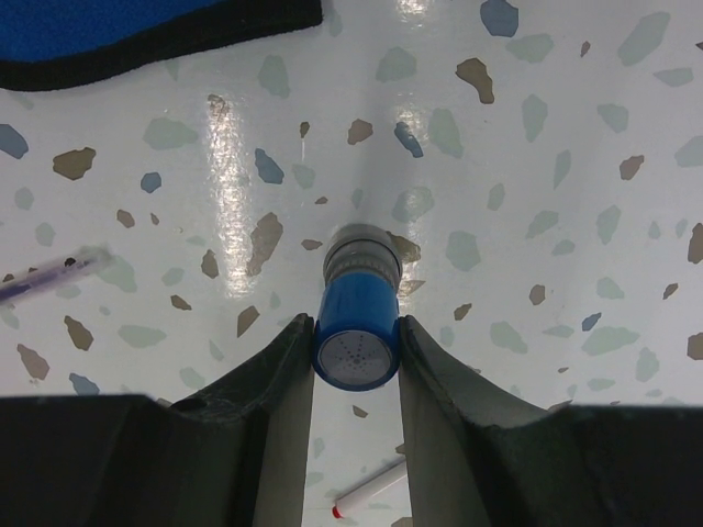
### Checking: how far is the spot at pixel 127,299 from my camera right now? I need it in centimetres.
Approximately 19.9 centimetres

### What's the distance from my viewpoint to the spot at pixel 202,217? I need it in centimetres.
Approximately 18.4 centimetres

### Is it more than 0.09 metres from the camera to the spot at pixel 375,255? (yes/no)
Yes

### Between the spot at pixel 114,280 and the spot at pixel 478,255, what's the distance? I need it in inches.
Approximately 6.5 inches

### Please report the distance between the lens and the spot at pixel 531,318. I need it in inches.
Approximately 8.1 inches

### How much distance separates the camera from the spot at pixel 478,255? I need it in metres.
Approximately 0.193 metres

